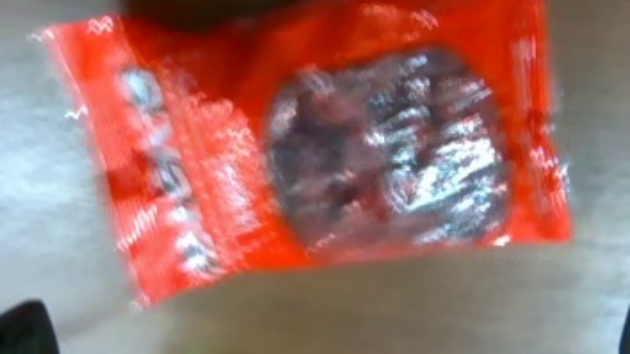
Which one is less deep in the scene, the spot at pixel [356, 182] or the spot at pixel [499, 20]?
the spot at pixel [499, 20]
Camera distance of the spot at pixel [355, 32]? Answer in centimeters. No need to be exact.
17 cm
From where this photo was taken, how far away is the spot at pixel [86, 313]? Answer in centimeters. No need to be exact.
29 cm
Report the depth value at the spot at pixel [460, 221]. Answer in centimeters. No need to be exact.
19 cm
